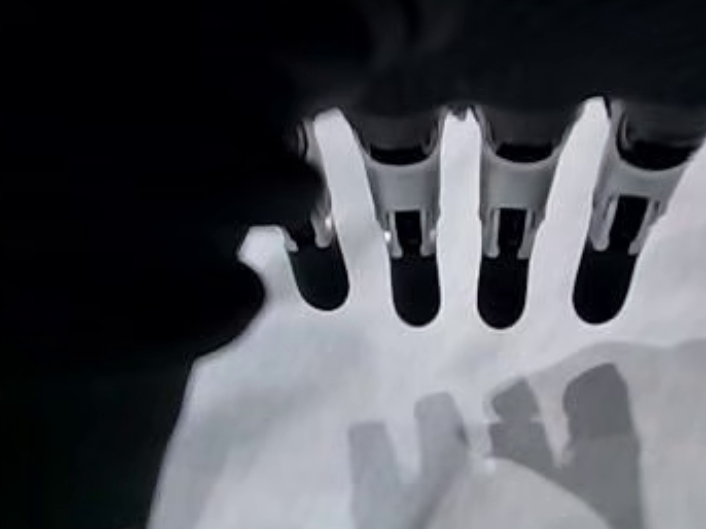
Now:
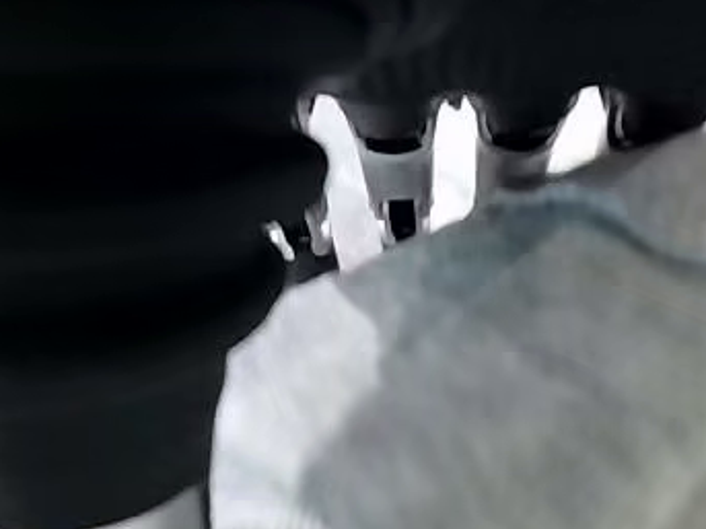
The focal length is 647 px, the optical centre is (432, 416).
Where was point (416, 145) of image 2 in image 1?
on the gripper
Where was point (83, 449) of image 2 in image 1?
on the gripper
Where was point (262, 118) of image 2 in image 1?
on the gripper
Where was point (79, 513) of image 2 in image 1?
on the gripper
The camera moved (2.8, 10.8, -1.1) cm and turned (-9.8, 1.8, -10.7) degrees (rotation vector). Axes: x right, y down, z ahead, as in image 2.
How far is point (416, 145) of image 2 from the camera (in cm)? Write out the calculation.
In image 1: it moves with the camera, so can't triangulate
Depth ≈ 12.9 cm
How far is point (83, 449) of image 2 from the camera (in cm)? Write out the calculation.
In image 1: it moves with the camera, so can't triangulate
Depth ≈ 5.8 cm
